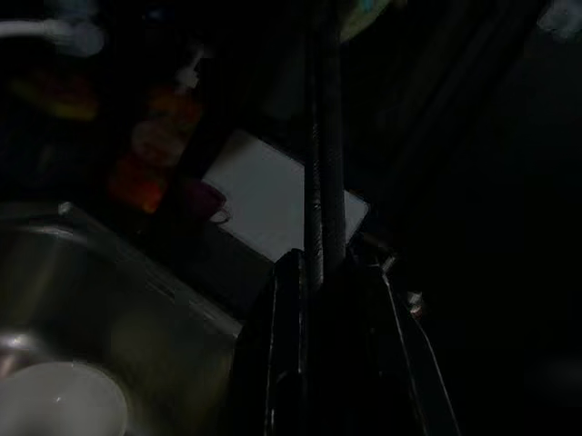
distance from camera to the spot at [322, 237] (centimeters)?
Close to 10.1 cm.
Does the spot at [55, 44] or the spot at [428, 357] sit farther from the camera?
The spot at [55, 44], it's more distant.
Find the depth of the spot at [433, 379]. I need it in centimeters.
Somewhere near 6.5 cm.
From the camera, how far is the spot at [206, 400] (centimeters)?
The camera is 47.6 cm from the spot at [206, 400].
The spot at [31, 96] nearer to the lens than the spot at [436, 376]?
No.
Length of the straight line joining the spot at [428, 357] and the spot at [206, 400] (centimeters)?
That's roughly 48.0 cm.
